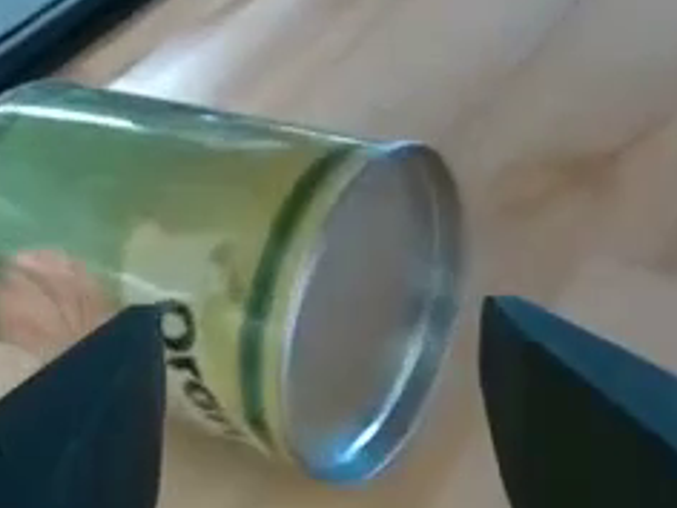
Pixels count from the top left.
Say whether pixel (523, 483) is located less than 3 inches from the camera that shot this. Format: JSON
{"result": false}
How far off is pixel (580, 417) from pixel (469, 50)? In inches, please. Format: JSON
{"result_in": 9.6}
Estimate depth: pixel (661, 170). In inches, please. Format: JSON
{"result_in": 10.0}
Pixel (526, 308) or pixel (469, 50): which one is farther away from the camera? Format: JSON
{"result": "pixel (469, 50)"}
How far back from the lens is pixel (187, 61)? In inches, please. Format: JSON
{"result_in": 13.6}
